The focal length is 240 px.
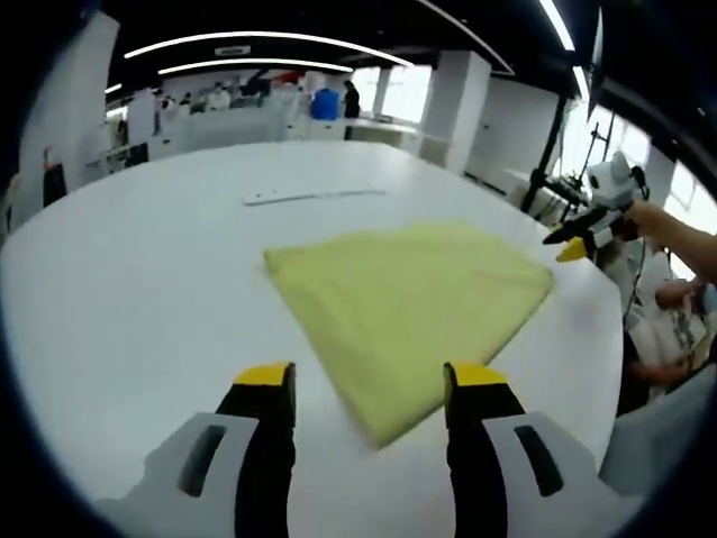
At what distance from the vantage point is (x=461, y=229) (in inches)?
15.13

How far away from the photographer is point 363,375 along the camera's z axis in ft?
0.539

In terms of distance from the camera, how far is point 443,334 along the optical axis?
203mm

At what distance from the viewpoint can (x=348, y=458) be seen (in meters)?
0.116

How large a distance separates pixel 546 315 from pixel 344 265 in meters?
0.275

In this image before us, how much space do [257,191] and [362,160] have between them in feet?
1.306

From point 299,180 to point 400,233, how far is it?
0.866 feet

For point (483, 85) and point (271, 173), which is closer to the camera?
point (271, 173)

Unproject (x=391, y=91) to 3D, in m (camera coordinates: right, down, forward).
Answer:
(0.719, -4.081, 4.341)

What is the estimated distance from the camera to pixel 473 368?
9.1 centimetres

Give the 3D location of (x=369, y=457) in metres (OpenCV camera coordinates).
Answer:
(0.005, 0.121, 0.118)

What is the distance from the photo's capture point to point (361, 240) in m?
0.301

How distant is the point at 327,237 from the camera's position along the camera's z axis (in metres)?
0.310

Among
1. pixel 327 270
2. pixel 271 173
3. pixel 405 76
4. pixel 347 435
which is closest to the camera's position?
pixel 347 435

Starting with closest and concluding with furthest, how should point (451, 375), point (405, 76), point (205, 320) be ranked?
point (451, 375)
point (205, 320)
point (405, 76)

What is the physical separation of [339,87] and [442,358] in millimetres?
6562

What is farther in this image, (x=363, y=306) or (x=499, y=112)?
(x=499, y=112)

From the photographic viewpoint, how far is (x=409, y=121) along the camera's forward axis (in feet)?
13.909

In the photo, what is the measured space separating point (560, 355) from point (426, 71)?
549.7cm

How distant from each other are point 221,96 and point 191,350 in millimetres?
5971

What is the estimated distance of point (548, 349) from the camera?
0.640ft

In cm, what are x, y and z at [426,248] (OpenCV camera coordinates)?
(9.1, -2.7, 30.9)

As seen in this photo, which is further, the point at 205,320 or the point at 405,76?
the point at 405,76
